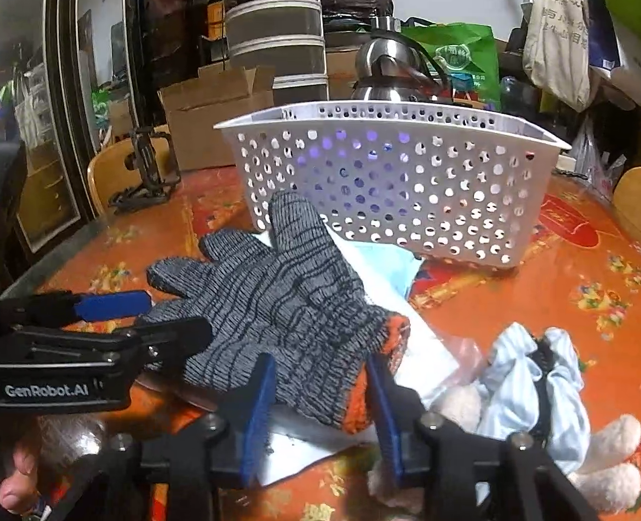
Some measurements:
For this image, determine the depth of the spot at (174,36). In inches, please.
37.9 in
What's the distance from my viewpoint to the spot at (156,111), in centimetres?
92.1 cm
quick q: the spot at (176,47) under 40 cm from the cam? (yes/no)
no
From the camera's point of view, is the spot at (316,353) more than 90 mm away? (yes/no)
yes
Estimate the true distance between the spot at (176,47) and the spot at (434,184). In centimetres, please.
136.9 cm
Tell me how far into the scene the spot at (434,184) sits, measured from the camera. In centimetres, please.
21.1 cm
